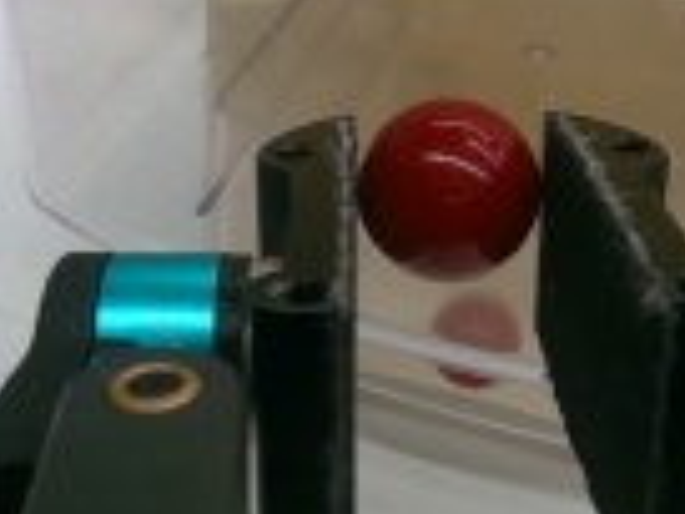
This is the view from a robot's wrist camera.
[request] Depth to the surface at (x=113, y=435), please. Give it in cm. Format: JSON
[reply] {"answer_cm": 6.3}
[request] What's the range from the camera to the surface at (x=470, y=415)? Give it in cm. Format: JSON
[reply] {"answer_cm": 26.4}
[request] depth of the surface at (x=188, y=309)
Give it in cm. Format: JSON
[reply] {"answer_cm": 8.1}
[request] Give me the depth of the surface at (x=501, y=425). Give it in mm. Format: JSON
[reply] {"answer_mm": 263}
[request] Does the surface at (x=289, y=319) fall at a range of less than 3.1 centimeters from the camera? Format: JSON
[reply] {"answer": false}
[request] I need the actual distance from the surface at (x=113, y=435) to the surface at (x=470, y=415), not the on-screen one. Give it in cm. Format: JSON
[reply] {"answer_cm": 20.7}
